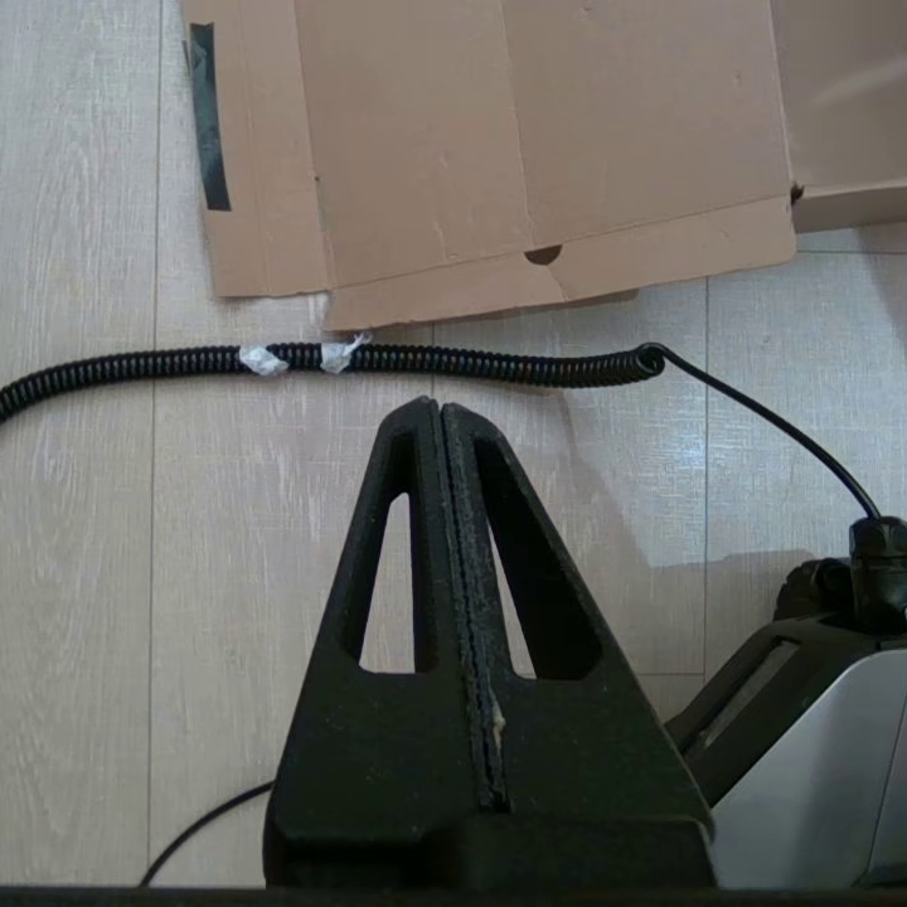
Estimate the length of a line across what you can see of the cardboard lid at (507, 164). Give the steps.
Real size ≈ 39.4 cm
Endpoints: (202, 164), (787, 164)
Size in pixels = 787 - 202 = 585 px
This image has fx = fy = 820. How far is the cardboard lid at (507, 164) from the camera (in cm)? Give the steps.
Distance = focal length · real size / size in pixels = 820 · 39.4 / 585 = 55.2 cm
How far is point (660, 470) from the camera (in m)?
0.609
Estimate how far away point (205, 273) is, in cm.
60.8
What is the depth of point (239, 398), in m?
0.607
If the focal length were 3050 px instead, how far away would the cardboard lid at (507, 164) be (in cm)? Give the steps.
Distance = focal length · real size / size in pixels = 3050 · 39.4 / 585 = 205.4 cm
